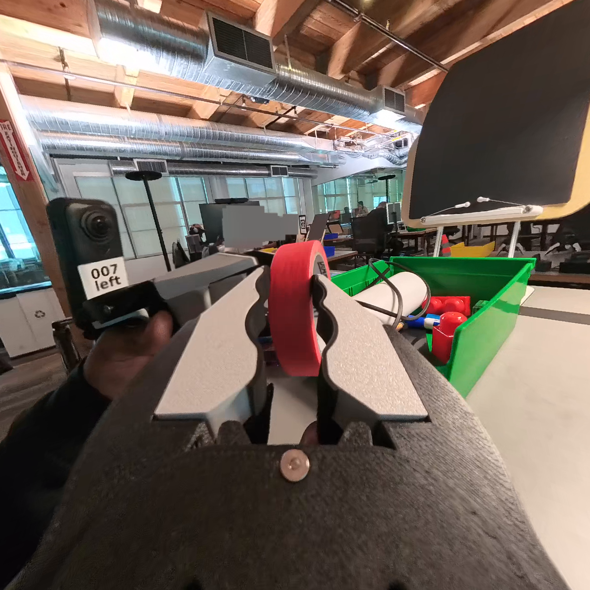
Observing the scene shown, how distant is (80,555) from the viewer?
0.040 meters

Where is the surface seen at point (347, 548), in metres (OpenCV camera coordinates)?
(0.009, 0.042, 0.041)

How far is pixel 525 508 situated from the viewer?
0.154m

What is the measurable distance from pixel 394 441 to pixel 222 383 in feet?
0.155

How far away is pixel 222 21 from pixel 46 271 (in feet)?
8.941

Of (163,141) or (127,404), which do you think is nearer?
(127,404)

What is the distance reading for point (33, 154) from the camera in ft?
10.291

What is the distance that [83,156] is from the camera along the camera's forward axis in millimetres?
4499

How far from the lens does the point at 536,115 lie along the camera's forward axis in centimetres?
44.7

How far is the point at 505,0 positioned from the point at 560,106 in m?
4.576

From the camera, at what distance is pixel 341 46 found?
3.388 metres

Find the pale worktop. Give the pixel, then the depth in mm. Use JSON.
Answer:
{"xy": [542, 399], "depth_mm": 233}

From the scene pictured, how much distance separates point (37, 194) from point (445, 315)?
321.6 centimetres

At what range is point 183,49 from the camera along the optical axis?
2.158m

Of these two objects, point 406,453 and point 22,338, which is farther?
point 22,338

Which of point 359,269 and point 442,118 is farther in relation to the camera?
point 442,118

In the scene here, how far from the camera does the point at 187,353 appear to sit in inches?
3.15

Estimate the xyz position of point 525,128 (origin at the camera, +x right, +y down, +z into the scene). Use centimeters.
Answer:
(42.6, -30.8, 45.9)
